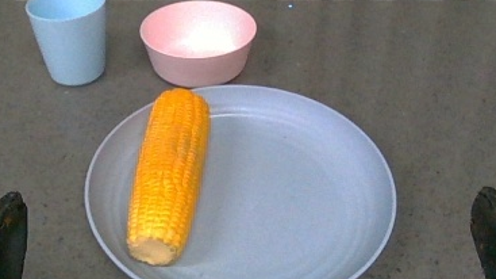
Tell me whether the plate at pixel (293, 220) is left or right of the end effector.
Right.
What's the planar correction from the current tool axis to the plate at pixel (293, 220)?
Right 5.8 centimeters, then down 21.3 centimeters.
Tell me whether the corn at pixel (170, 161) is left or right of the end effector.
Left.
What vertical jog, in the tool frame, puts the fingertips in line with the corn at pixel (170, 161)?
Down 17.2 centimeters.
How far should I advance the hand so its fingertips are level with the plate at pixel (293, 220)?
21.5 centimeters.
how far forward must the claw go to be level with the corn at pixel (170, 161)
23.1 centimeters.
